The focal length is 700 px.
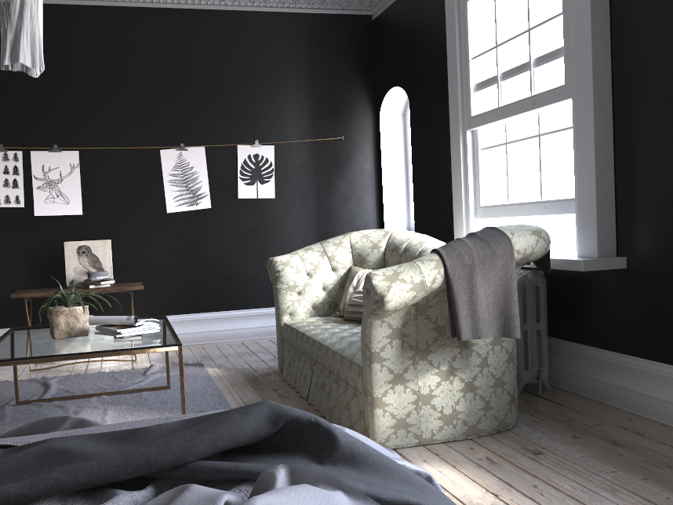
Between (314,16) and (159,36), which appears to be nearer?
(159,36)

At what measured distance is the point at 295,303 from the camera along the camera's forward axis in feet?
18.7

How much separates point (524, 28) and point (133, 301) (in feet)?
15.0

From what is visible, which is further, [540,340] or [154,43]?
[154,43]

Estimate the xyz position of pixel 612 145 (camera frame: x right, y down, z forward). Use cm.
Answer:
(164, -63, 421)

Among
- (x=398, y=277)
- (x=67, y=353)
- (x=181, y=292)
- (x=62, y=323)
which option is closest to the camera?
(x=398, y=277)

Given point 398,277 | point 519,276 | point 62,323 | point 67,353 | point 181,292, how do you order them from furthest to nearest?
point 181,292 → point 519,276 → point 62,323 → point 67,353 → point 398,277

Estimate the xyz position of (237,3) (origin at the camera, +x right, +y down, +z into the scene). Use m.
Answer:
(-1.05, -2.64, 7.37)

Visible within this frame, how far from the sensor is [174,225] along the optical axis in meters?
7.25

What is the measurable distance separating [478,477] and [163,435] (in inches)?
85.0

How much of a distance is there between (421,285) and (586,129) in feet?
5.37

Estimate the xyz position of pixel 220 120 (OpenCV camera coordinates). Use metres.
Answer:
(-1.24, -1.40, 7.38)

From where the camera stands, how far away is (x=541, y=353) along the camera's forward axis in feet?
15.4

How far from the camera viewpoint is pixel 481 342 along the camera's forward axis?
3.75 meters

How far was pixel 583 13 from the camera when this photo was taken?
421 centimetres

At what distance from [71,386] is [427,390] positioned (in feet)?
10.5

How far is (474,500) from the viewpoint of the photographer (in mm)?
2925

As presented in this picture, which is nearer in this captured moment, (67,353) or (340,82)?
(67,353)

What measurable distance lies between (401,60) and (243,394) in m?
3.93

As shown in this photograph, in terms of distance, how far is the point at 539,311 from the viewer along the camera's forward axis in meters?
4.70

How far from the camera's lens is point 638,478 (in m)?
3.11

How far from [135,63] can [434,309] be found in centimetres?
487

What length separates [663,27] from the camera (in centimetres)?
381
